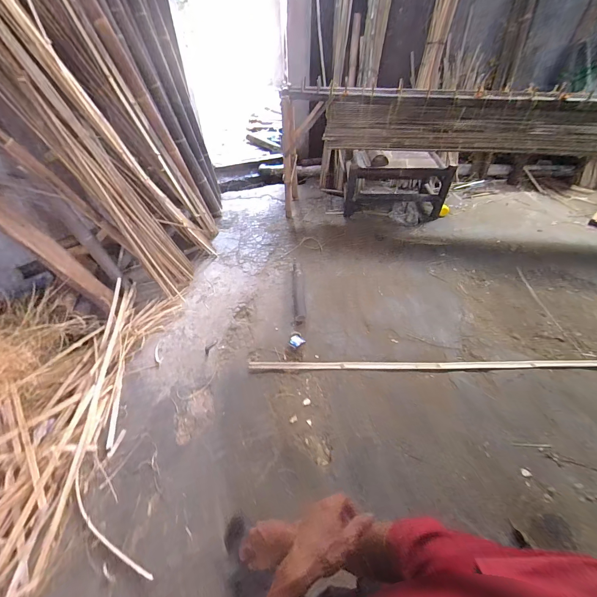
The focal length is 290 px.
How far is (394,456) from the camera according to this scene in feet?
4.004

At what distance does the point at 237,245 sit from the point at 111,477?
1.582 m

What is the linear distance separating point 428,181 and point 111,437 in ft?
9.106

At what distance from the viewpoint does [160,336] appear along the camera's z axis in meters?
1.647

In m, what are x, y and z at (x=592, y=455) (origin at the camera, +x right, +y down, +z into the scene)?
(1.195, 0.639, 1.197)

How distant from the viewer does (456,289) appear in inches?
75.16

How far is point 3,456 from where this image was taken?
1136mm

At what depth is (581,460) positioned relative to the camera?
1.202 m

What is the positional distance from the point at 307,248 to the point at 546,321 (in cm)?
161.9

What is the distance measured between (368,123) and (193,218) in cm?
147.0

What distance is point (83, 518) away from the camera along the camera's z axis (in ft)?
3.499

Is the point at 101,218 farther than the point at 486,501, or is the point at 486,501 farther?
the point at 101,218

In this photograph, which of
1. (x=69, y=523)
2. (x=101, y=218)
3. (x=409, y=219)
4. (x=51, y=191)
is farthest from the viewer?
(x=409, y=219)

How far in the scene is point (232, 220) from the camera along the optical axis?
2.486m

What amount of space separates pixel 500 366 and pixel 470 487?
27.36 inches

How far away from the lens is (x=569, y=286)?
189.2cm

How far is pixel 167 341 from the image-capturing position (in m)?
1.633

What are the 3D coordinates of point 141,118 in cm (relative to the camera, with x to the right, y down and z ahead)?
(-97.5, -111.7, 178.3)

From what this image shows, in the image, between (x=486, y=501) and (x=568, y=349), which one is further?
(x=568, y=349)

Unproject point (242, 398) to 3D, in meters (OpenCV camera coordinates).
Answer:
(-0.272, 0.480, 1.411)

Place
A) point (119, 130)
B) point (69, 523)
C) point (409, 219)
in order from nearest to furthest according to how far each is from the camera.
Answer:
point (69, 523), point (119, 130), point (409, 219)

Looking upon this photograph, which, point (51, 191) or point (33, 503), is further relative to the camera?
point (51, 191)

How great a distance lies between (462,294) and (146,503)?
1.989 metres
